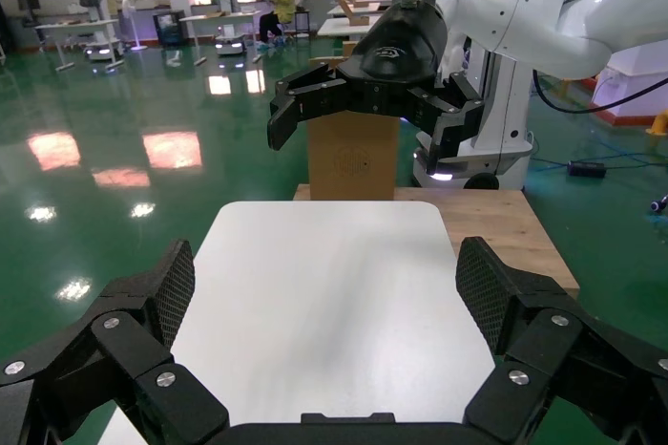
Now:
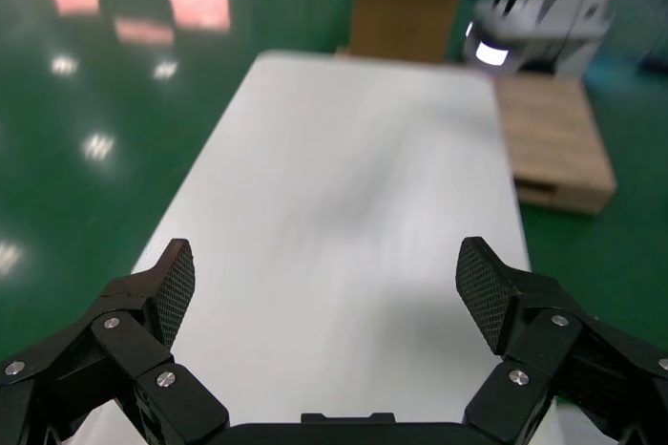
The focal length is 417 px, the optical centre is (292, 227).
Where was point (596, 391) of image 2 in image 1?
on the gripper
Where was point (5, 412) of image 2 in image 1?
on the gripper
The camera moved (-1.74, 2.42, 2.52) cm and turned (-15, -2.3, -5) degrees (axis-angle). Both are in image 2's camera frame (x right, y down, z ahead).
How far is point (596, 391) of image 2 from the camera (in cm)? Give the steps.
Same point in image 1: it moves with the camera, so can't triangulate
Depth ≈ 9.8 cm
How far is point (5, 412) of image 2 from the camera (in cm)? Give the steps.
Same point in image 1: it moves with the camera, so can't triangulate
Depth ≈ 7.9 cm
